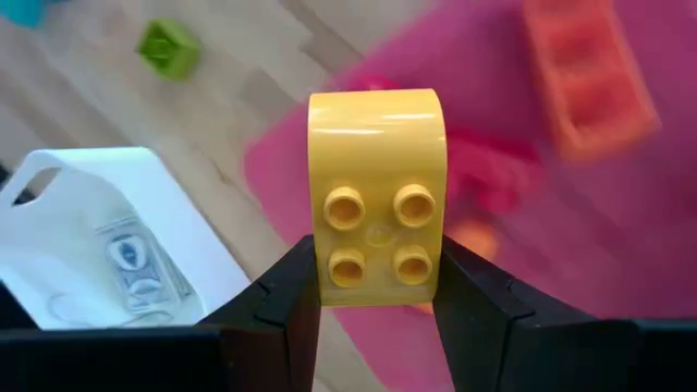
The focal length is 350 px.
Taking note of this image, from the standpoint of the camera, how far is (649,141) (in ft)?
0.658

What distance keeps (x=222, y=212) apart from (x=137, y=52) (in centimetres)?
13.7

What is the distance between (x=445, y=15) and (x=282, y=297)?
207 mm

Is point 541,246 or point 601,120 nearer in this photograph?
point 601,120

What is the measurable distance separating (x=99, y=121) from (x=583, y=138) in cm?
36.6

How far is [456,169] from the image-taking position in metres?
0.207

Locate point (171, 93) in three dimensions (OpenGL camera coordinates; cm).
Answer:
(-14.2, 8.2, -28.5)

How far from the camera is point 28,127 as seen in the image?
341 mm

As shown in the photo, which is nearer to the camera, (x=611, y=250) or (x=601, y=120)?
(x=601, y=120)

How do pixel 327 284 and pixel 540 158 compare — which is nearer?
pixel 327 284

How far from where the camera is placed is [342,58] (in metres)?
0.238

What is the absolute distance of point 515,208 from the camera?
23.2 cm

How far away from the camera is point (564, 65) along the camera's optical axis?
0.169m

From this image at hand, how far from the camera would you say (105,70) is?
297 millimetres

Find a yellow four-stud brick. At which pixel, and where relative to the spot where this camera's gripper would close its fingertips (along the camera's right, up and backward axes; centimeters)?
[378, 196], offset (-0.3, 1.8, 2.7)

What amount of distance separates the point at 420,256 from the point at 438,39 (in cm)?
17.7

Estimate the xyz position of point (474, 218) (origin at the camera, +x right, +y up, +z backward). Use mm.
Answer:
(87, -16, -241)

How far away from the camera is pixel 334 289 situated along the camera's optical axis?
0.307ft
